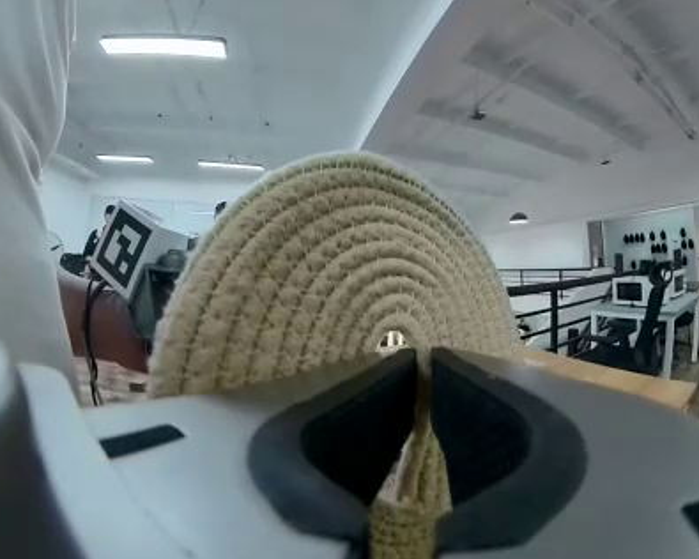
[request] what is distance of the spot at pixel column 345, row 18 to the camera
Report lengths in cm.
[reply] 191.5 cm
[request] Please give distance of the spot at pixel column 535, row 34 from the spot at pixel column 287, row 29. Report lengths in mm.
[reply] 2660 mm
